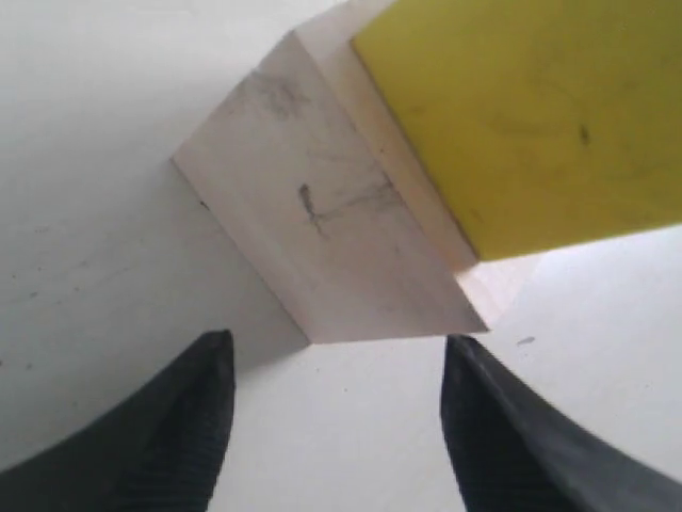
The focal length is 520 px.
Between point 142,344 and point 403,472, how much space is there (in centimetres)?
10.4

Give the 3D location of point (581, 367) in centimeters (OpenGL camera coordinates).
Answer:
(12.1, -6.8, -26.5)

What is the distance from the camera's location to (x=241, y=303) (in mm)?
169

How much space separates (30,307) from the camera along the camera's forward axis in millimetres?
136

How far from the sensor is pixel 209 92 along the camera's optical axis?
18.0 centimetres

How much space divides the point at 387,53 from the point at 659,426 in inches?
11.63

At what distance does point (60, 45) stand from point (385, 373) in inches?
5.95

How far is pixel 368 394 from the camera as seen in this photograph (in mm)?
189

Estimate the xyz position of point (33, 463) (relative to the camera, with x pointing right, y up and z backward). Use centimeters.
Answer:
(-3.8, -2.9, -6.7)

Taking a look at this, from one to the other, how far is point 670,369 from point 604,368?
7.1 centimetres

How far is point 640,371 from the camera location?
29.6 centimetres

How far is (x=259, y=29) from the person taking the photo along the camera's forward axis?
0.648 feet

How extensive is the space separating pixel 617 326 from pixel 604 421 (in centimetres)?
5.4

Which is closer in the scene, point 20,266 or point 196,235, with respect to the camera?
point 20,266

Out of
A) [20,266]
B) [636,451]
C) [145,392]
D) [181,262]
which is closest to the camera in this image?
[145,392]

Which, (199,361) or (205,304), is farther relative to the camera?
(205,304)

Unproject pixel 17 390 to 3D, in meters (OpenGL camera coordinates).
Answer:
(-0.079, -0.039, -0.131)

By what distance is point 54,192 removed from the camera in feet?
0.48

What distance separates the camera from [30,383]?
0.13 m

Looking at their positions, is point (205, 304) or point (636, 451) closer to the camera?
point (205, 304)

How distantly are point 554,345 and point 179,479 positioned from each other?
0.22 meters

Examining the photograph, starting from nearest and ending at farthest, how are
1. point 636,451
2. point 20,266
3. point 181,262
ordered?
point 20,266
point 181,262
point 636,451

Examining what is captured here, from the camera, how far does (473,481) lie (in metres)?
0.10
